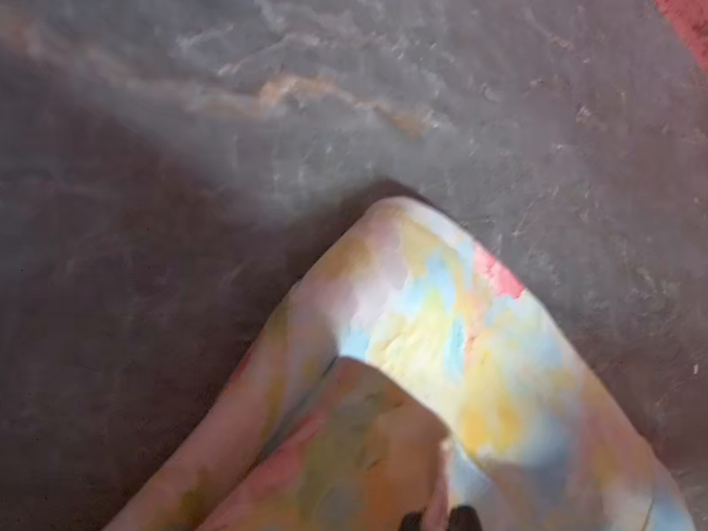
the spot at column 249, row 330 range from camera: 7 inches
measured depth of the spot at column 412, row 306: 8 inches
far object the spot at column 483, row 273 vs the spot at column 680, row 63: the spot at column 680, row 63
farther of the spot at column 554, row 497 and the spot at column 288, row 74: the spot at column 554, row 497
